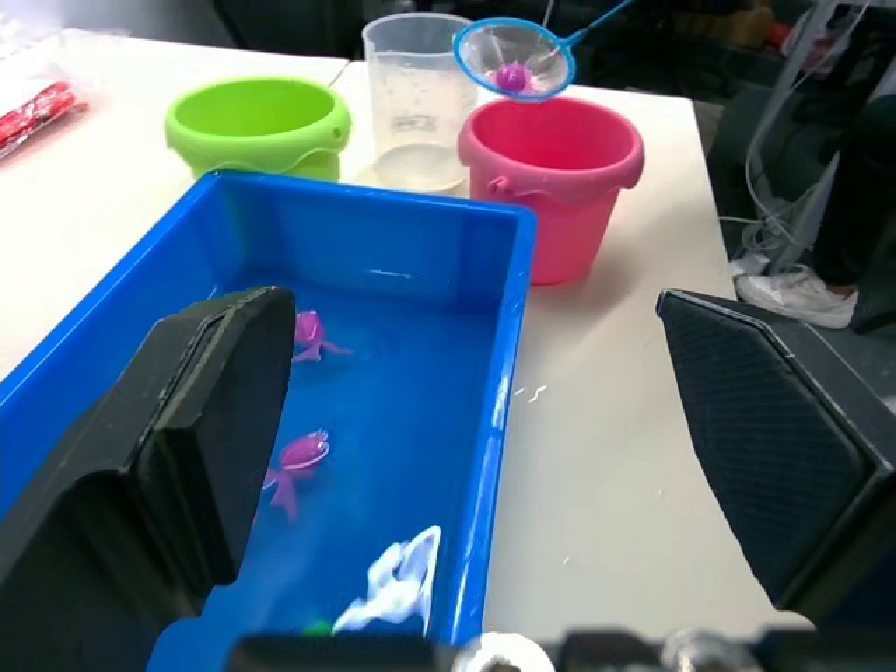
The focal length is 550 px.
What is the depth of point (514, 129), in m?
0.374
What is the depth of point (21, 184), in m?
0.450
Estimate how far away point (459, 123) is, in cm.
42.0
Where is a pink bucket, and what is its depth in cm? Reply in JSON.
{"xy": [557, 157], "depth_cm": 38.8}
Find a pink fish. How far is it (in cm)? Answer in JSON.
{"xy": [310, 328], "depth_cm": 31.1}
